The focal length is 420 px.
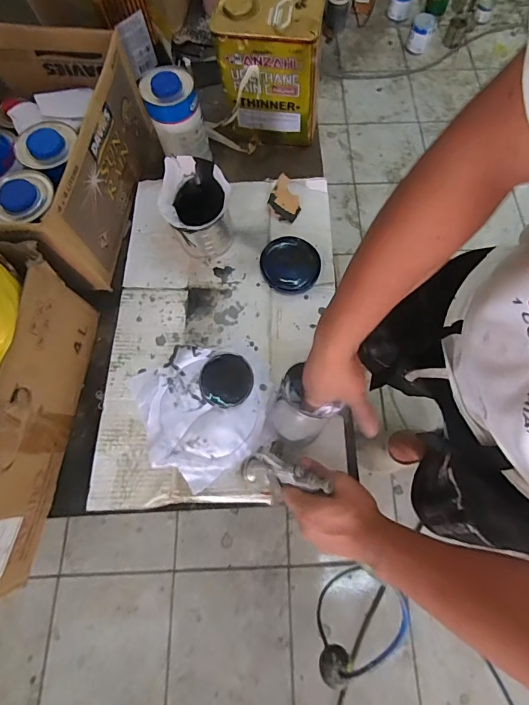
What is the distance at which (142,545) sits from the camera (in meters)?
1.278

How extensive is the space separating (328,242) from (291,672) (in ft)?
3.443

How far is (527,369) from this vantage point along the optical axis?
33.3 cm

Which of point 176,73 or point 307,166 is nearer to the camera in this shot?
point 176,73

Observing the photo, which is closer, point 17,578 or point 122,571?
point 17,578

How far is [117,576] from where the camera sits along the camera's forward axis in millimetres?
1264

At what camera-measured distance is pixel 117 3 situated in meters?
0.606

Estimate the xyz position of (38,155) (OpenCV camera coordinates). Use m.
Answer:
(-0.305, -0.270, 0.537)

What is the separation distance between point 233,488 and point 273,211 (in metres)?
0.435

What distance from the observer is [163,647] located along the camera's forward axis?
1.229 m

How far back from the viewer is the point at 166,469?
2.093 feet

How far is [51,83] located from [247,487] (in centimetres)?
74.8

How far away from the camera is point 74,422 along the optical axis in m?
0.673

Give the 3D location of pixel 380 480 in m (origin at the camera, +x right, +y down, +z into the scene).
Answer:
(0.327, 0.326, 1.273)

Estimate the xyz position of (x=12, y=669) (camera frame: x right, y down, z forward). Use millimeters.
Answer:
(-594, 712, 1238)

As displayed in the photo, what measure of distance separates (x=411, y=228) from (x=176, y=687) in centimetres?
126.1

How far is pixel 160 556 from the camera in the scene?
127.2cm

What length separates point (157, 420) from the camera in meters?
0.648

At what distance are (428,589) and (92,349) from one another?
531 millimetres

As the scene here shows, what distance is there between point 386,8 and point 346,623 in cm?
237.0

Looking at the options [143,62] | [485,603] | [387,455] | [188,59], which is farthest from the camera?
[387,455]

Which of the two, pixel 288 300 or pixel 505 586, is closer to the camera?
pixel 505 586

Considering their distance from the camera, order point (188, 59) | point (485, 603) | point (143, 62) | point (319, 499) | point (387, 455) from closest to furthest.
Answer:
1. point (485, 603)
2. point (319, 499)
3. point (143, 62)
4. point (188, 59)
5. point (387, 455)
